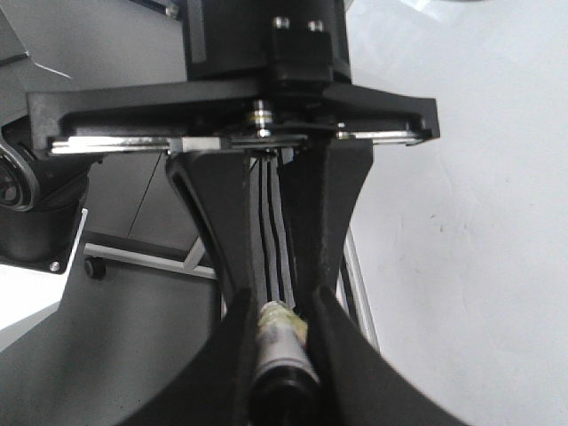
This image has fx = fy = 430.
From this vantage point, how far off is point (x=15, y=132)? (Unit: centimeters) 31.0 cm
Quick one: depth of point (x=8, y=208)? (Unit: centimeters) 33.9 cm
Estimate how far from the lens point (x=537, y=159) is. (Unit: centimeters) 32.3 cm
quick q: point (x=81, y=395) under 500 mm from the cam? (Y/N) N
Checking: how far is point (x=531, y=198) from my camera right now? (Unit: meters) 0.320 m
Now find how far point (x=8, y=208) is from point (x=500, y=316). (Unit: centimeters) 37.9 cm
